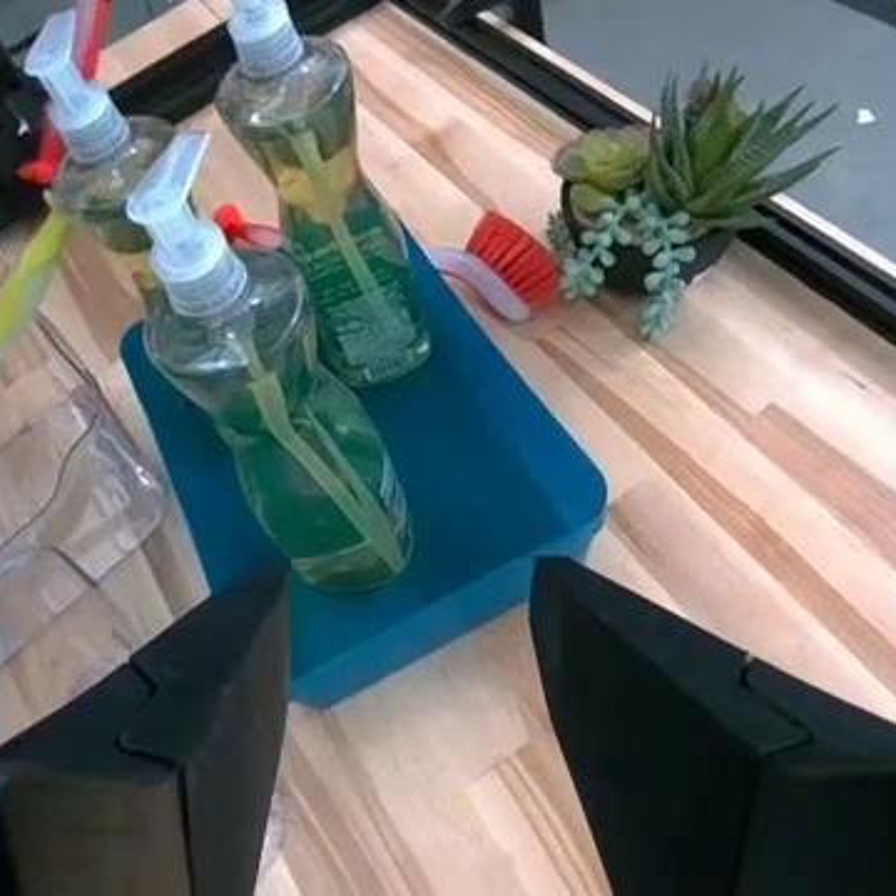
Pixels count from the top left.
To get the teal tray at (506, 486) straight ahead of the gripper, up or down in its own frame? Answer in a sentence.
In the gripper frame, pointing straight at the teal tray at (506, 486) requires the gripper to move down.
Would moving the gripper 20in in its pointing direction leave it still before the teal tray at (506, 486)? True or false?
False.
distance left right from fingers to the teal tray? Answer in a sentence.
The left/right displacement of the teal tray relative to the tool tip is 3.0in right.
